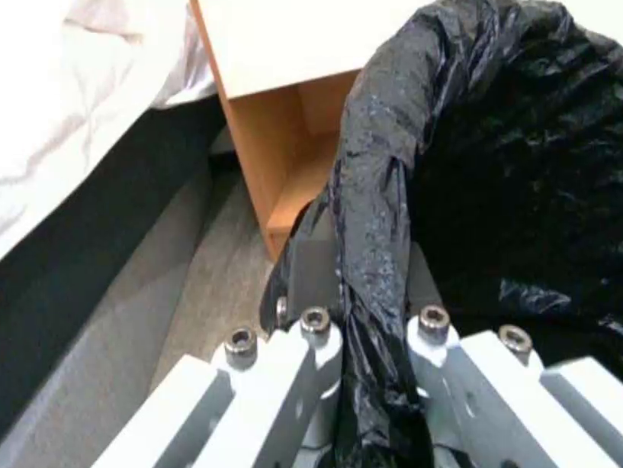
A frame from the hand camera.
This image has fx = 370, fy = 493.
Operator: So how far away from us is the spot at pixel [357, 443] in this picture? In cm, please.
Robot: 9.0 cm
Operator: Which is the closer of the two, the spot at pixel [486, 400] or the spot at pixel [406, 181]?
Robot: the spot at pixel [486, 400]
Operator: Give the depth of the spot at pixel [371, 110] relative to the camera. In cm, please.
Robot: 12.3 cm
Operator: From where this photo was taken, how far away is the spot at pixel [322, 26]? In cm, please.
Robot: 53.1 cm
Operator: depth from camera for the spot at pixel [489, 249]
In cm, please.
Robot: 20.4 cm
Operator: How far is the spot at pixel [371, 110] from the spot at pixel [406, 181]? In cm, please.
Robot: 2.2 cm
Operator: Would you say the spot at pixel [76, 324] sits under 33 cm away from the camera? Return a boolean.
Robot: false
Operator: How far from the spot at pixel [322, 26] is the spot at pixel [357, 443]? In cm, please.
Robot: 51.2 cm
